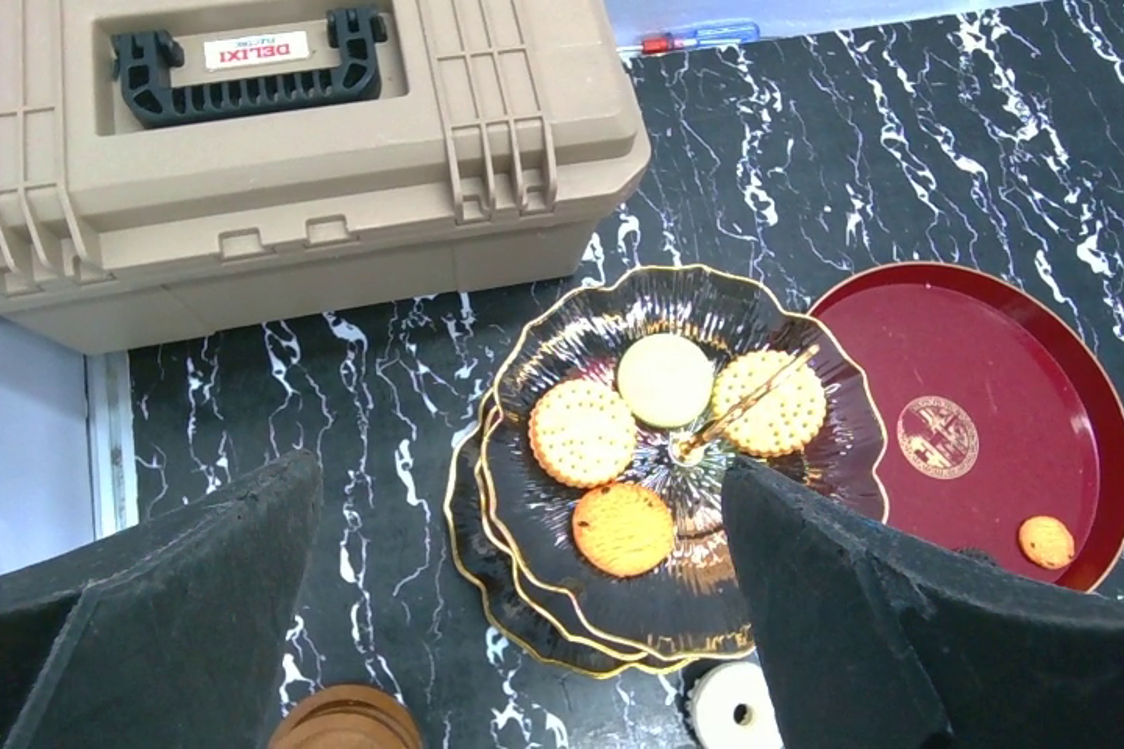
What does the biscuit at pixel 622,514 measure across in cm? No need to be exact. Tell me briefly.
Around 4 centimetres across.

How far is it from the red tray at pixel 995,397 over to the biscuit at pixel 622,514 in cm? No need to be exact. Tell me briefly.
Just about 47 centimetres.

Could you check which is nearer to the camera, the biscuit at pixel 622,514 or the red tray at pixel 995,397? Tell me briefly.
Looks like the biscuit.

